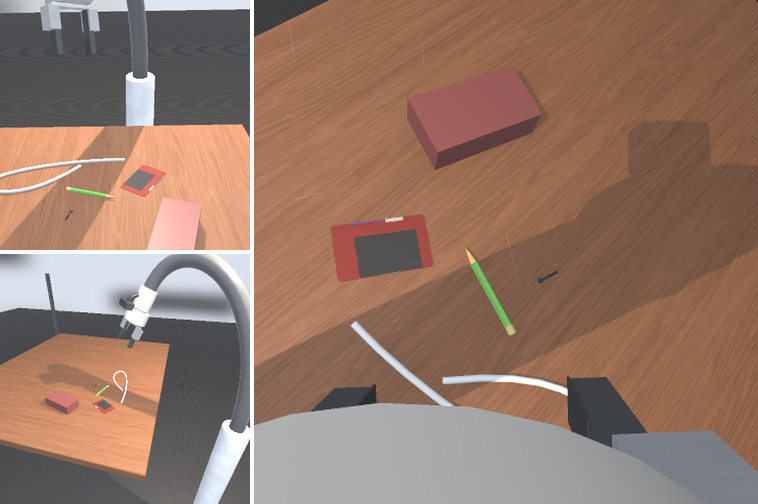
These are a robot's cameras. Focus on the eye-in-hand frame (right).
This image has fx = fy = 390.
### gripper to the bolt: go left or go right?
right

### gripper to the card: go left or go right?
left

### gripper to the block: go left or go right?
left

### What's the along-axis gap between the gripper tips and the bolt in cm? Just the number.
26.3

### How long is a straight line from the fingertips to the pencil in cm? Just the number.
24.5

